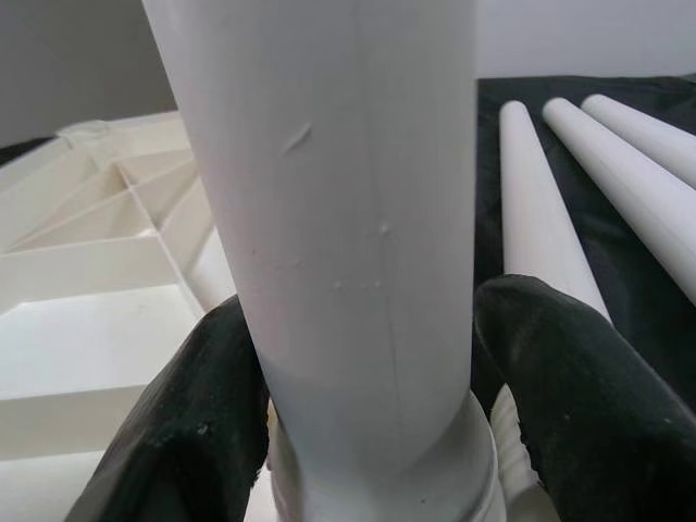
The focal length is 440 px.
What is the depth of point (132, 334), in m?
0.21
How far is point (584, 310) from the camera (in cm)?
7.1
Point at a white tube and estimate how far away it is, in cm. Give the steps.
Location: (654, 200)
Endpoints: (616, 207), (663, 169)
Size in the image = √((663 − 616)² + (207 − 169)²) = 60 px
Real size ≈ 3.1 cm
Distance from the camera = focal length × real size ÷ size in the image = 440 × 3.1 ÷ 60 = 22.7 cm
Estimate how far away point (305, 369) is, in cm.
6.3
